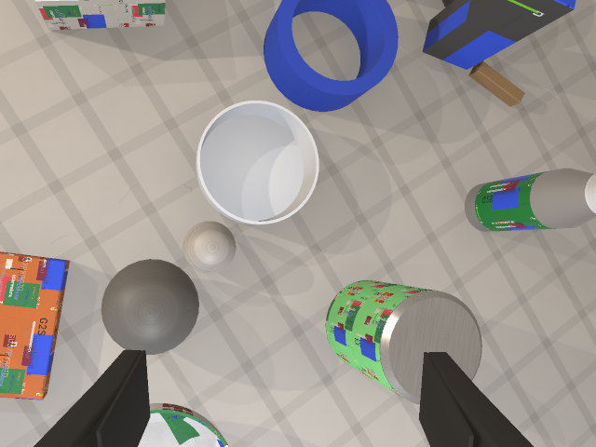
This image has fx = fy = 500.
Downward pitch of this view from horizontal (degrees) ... 73°
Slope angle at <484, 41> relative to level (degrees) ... 90°
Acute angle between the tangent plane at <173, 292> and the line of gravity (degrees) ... 55°
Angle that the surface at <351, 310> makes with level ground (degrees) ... 90°
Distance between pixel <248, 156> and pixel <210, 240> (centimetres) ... 8.2 centimeters
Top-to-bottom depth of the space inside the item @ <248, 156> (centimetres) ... 2.8 centimeters
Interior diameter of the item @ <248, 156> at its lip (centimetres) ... 8.9 centimeters
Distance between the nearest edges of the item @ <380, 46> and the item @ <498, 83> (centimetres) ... 9.6 centimeters
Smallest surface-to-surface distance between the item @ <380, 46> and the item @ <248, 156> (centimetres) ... 2.1 centimeters
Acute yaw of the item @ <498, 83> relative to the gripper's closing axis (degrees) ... 30°
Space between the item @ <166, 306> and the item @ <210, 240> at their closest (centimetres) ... 0.8 centimeters
